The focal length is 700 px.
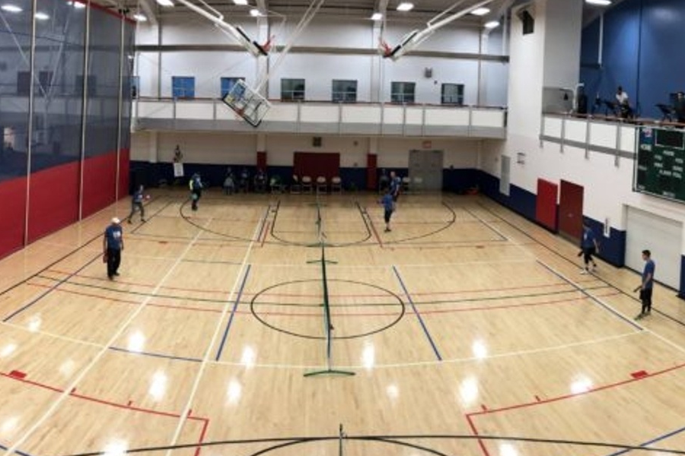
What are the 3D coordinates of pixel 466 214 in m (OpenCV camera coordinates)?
(5.46, -0.58, 31.15)

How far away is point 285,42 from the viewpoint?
3676cm

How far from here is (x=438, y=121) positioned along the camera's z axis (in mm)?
33638

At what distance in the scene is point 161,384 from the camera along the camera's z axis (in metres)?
11.7

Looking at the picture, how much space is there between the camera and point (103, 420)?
10.2 meters

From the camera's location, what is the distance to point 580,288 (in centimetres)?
1917

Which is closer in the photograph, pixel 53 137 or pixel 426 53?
pixel 53 137

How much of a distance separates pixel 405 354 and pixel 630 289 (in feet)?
28.5

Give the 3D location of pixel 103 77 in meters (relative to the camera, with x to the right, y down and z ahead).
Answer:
(-9.79, -6.16, 28.42)

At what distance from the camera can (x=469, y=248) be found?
24.1 meters

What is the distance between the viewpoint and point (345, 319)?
1574cm

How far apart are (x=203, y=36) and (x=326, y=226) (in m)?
15.3

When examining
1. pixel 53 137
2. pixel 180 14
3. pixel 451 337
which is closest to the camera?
pixel 451 337

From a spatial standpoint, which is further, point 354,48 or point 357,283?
point 354,48

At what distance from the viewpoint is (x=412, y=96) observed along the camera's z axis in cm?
3838

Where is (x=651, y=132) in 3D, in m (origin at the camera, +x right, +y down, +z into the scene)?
(8.56, -2.64, 19.76)

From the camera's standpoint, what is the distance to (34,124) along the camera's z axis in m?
21.9

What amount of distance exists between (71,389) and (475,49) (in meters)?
32.3

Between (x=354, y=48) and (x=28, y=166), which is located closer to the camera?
(x=28, y=166)

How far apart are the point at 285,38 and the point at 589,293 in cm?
2363

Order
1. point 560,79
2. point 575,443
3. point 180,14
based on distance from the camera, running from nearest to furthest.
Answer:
point 575,443, point 560,79, point 180,14

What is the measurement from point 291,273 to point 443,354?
23.3ft

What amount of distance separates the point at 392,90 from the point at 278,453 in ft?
102
